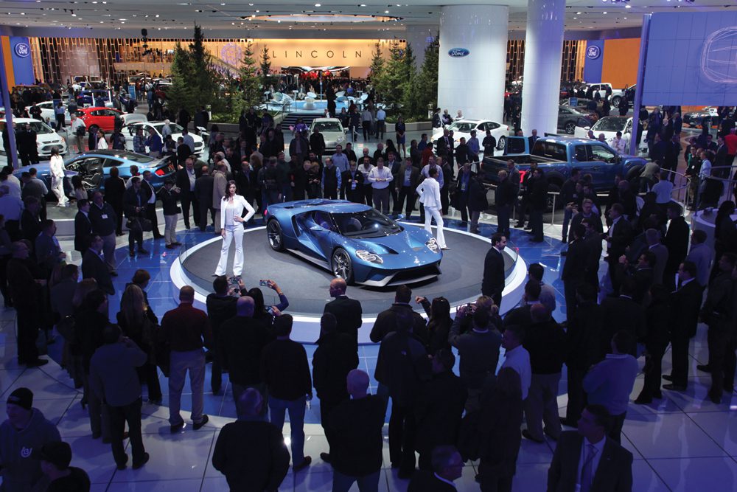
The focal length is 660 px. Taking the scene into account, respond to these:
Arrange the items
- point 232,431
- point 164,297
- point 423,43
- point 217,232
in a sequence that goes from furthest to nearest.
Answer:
point 423,43, point 217,232, point 164,297, point 232,431

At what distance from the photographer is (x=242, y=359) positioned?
6484 mm

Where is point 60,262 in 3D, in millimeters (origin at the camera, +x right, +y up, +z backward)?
(-4418, -232, -9383)

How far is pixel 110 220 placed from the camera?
11.4 meters

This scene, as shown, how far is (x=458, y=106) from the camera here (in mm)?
29156

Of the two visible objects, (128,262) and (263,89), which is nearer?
(128,262)

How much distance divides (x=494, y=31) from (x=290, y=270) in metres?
20.1

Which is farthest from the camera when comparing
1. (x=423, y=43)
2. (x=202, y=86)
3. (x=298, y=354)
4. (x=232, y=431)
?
(x=423, y=43)

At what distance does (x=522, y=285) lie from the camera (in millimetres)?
11000

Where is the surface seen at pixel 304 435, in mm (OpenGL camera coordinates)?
(-626, -1838, -6355)

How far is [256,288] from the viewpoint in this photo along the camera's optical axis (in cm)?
715

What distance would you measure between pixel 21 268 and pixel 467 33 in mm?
23534

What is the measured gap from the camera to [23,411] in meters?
4.84

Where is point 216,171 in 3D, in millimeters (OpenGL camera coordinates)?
(-3276, 1602, -14102)

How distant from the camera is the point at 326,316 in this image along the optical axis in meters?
6.08

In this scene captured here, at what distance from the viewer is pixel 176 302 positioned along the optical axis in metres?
10.8

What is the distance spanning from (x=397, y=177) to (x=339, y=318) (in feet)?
29.8

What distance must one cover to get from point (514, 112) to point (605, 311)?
103 ft

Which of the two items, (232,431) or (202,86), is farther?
(202,86)

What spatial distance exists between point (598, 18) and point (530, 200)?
27045mm

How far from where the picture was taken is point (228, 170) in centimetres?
1535

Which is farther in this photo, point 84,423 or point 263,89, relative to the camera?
point 263,89

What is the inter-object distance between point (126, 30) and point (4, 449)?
52792mm
